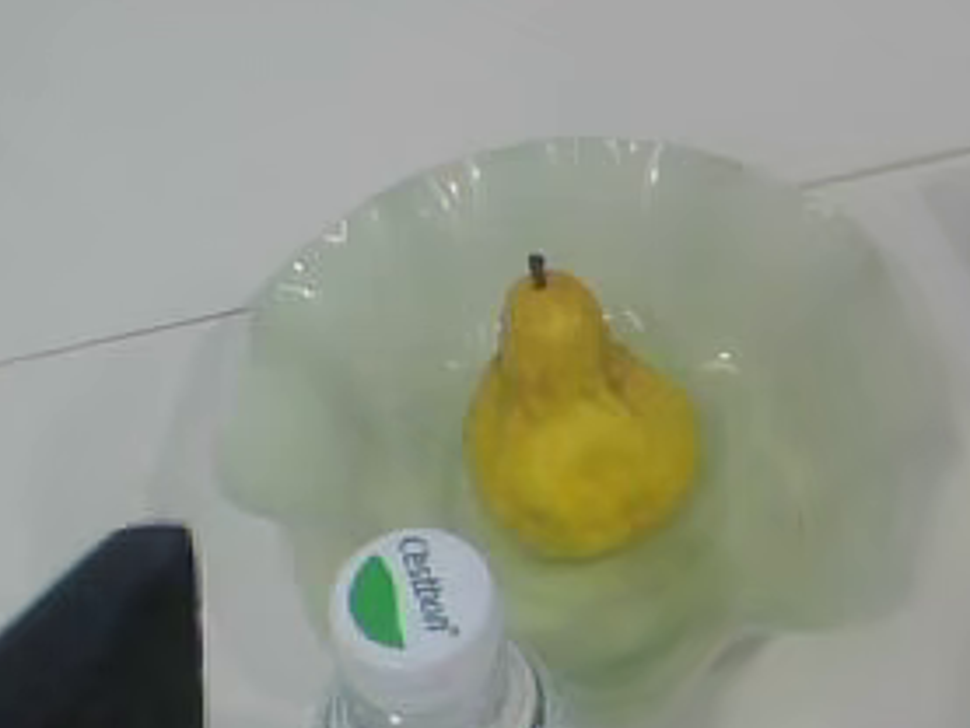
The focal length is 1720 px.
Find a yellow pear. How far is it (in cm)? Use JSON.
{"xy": [579, 432], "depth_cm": 50.0}
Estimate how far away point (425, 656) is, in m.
0.32
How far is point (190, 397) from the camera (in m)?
0.59
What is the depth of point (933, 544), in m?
0.54
